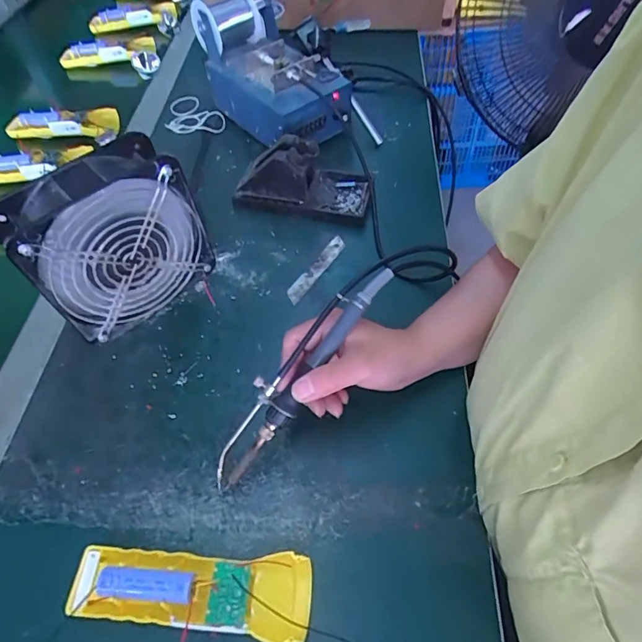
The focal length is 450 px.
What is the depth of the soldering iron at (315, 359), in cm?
34.1
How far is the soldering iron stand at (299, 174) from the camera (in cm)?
51.7
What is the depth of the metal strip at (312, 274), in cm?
48.3
